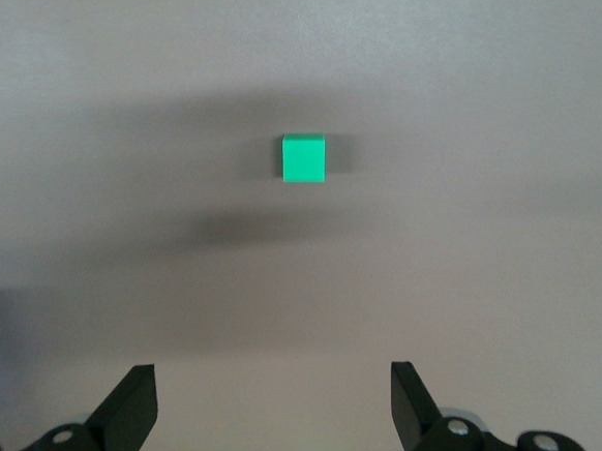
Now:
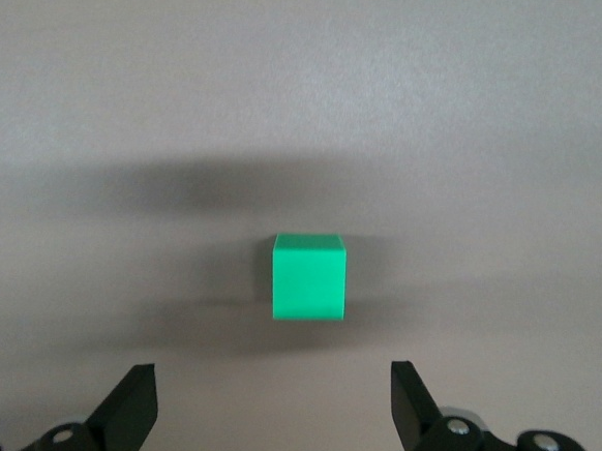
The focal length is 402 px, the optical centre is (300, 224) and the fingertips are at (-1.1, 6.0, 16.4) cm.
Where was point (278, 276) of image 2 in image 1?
[288, 166]
